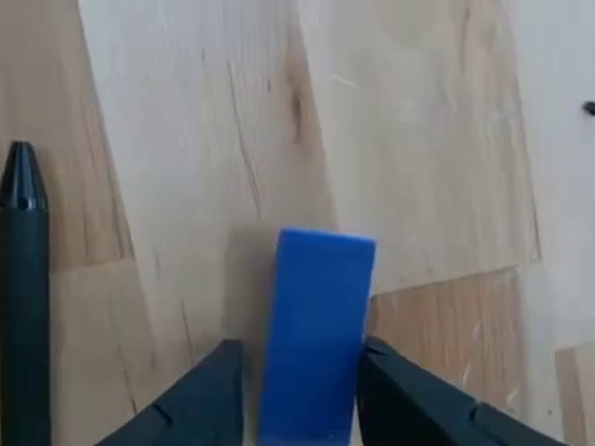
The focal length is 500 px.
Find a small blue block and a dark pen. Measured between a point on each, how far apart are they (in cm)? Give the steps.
Small blue block: at (313, 341), depth ≈ 9.5 cm
Dark pen: at (22, 307), depth ≈ 10.0 cm
Difference across the image ≈ 5.8 cm
Depth difference = 10.0 − 9.5 = 0.5 cm
Distance = √(difference across the image² + depth difference²) = √(5.8² + 0.5²) = 5.8 cm
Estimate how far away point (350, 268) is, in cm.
9.4
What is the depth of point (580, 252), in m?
0.11
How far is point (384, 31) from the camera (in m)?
0.10
